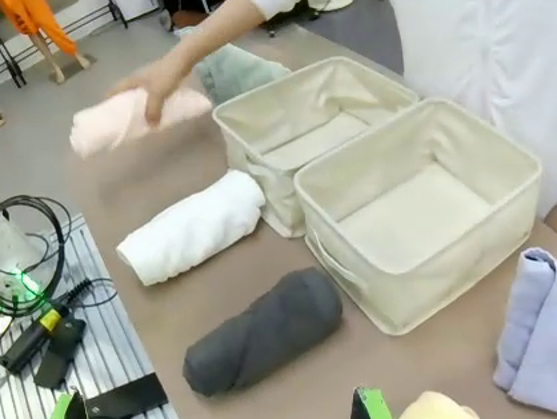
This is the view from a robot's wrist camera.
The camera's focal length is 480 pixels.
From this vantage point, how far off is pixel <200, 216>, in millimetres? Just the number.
706
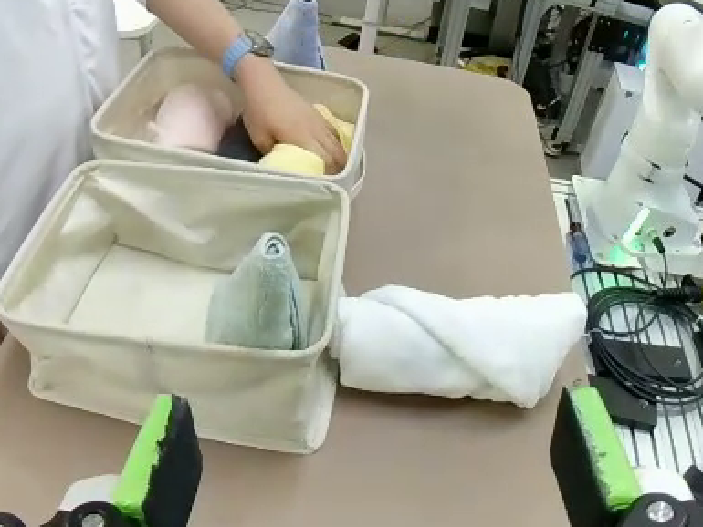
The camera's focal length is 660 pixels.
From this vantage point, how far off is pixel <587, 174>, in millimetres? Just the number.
2545
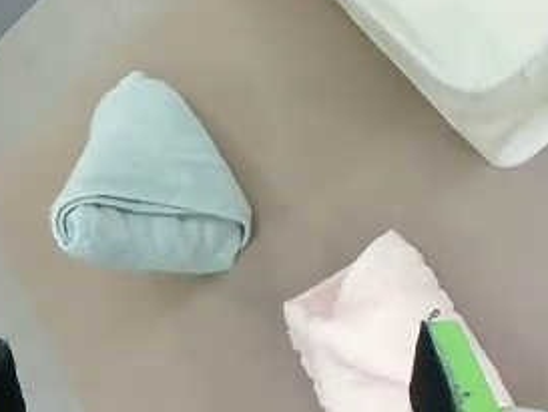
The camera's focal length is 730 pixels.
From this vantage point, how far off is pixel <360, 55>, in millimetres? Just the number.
560
